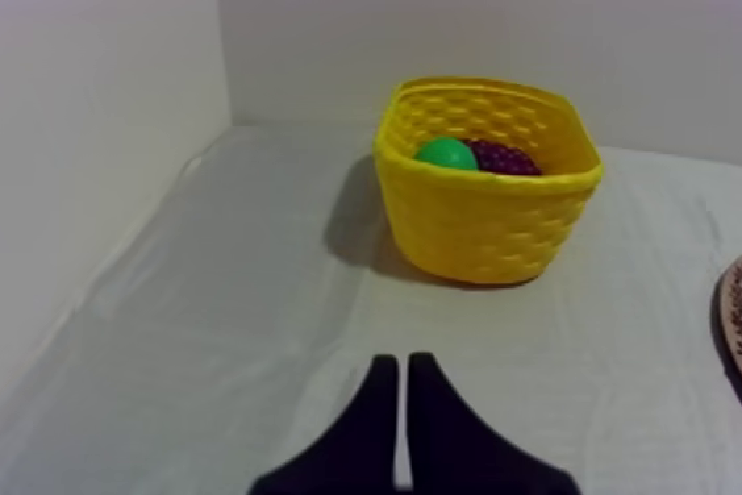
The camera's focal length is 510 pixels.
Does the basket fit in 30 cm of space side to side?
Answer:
Yes
